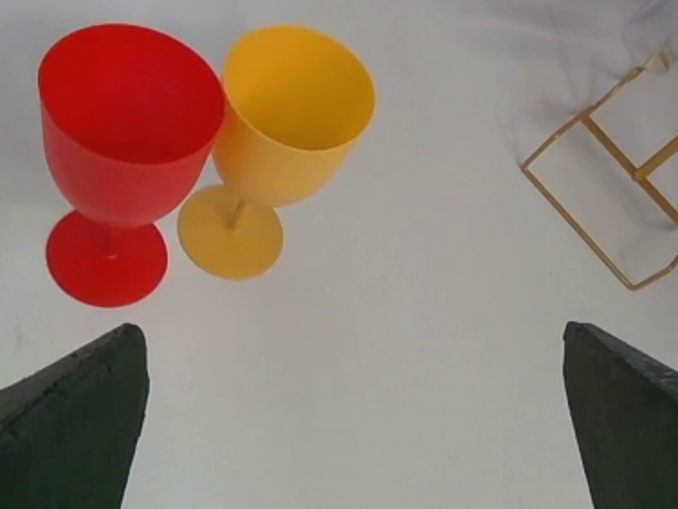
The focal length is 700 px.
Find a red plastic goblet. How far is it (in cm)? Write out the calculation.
Location: (132, 103)
Edges: (50, 168), (204, 160)
Size in the image = √((204 - 50)² + (168 - 160)²) = 154 px
True size ≈ 7.3 cm
Distance = focal length × true size / size in the image = 700 × 7.3 / 154 = 33.2 cm
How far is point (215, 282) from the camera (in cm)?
47.8
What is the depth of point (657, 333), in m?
0.61
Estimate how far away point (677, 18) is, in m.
0.60
